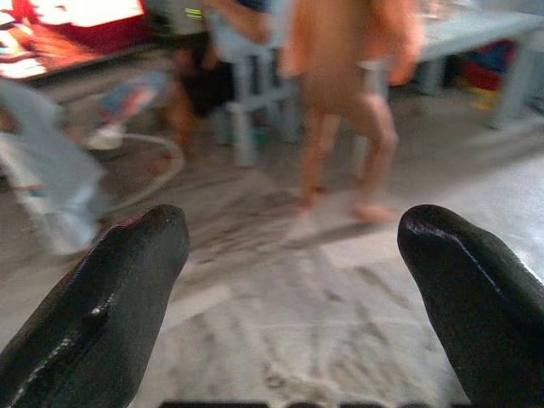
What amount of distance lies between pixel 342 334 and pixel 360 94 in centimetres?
61.8

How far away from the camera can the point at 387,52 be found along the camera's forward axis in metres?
0.819

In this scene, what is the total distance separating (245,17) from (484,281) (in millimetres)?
1065

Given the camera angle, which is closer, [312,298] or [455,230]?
[455,230]

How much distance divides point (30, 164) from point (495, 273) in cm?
121.5

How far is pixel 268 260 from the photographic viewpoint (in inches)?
43.14

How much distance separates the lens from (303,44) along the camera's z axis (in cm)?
96.5

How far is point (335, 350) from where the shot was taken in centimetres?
85.9

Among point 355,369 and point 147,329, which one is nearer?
point 147,329

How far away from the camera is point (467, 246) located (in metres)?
0.074

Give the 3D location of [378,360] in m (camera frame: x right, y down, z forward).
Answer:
(0.252, 0.380, 0.826)

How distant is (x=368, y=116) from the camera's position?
915 millimetres

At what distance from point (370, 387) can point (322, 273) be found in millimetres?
327

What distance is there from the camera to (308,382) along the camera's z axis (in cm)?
81.8

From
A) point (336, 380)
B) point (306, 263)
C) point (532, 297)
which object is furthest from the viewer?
point (306, 263)

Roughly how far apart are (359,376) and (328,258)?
347 millimetres

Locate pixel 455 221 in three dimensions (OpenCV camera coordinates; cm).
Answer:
(4.4, 0.5, 8.4)

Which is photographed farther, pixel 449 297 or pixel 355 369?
pixel 355 369

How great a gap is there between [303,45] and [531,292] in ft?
3.325

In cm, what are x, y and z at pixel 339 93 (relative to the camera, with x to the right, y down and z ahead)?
(17.5, -29.0, 92.1)

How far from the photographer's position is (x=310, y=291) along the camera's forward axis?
3.231 feet

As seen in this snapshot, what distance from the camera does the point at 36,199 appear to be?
1.074 meters

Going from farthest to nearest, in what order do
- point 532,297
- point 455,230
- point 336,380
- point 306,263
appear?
point 306,263, point 336,380, point 455,230, point 532,297
